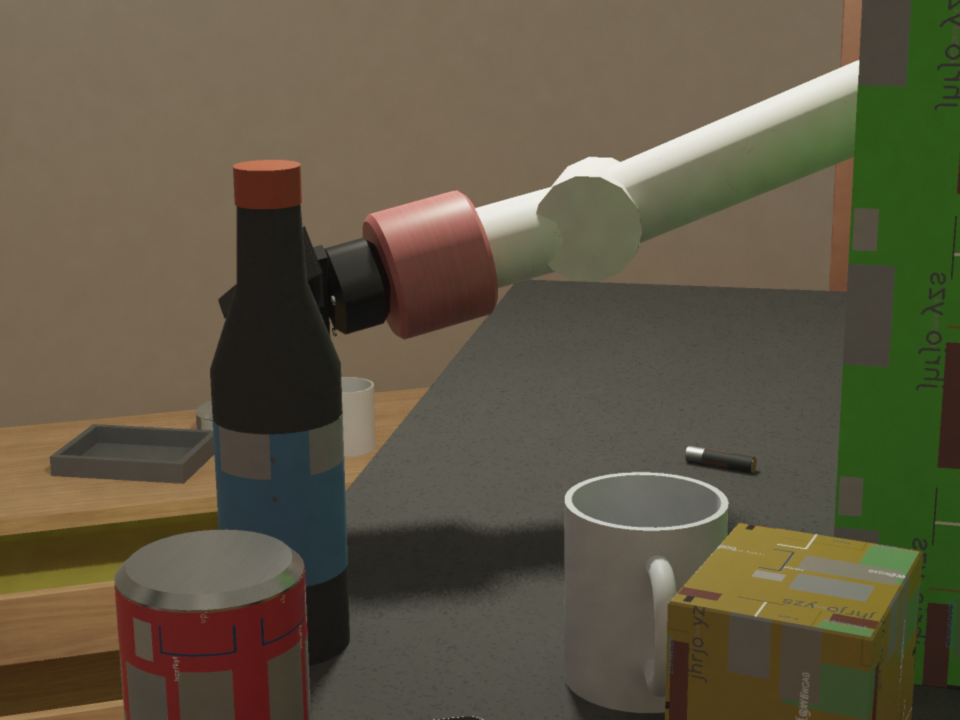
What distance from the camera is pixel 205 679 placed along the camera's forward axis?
0.553 m

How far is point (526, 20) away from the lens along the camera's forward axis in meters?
3.595

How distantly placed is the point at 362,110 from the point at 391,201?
21.1 cm

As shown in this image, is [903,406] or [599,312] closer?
[903,406]

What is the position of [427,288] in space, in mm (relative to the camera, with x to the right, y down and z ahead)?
(-28, -38, 869)

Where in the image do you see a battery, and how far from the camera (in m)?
(721, 459), 1.020 m

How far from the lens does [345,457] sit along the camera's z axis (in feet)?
6.255

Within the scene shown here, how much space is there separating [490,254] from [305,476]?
0.192m

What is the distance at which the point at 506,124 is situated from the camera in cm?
364.4

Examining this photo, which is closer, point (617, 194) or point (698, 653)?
point (698, 653)

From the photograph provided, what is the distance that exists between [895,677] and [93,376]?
313.8 centimetres

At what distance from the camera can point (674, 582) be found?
2.234 ft

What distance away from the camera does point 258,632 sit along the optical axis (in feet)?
1.823

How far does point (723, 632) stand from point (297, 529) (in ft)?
0.928

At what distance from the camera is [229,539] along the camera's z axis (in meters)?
0.596

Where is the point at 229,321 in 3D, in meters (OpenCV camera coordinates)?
(-0.113, -0.017, 0.739)

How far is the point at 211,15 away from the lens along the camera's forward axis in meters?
3.398

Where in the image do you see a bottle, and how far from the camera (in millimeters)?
[282, 402], 730 millimeters

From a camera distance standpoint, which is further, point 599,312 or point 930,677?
point 599,312
